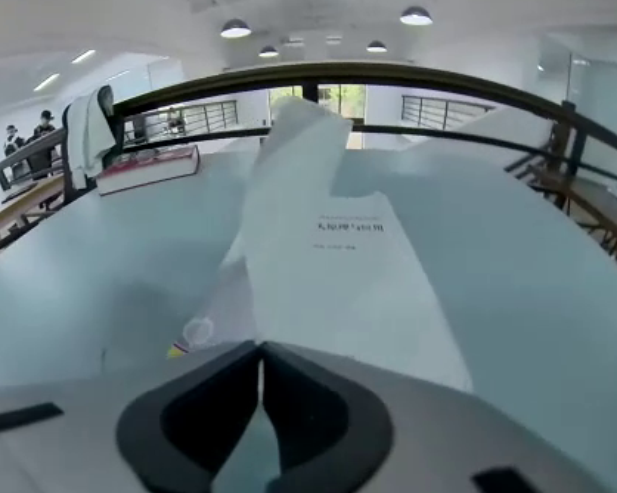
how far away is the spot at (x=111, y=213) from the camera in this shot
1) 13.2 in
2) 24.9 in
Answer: 1) 13.2 in
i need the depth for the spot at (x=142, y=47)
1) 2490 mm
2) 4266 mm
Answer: 1) 2490 mm
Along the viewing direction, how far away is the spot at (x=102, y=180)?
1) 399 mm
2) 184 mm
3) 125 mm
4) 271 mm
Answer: 1) 399 mm
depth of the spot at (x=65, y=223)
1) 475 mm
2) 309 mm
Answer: 2) 309 mm
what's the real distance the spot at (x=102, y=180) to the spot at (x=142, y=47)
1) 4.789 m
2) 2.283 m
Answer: 1) 4.789 m
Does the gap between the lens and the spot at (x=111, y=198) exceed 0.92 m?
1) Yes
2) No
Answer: 2) No
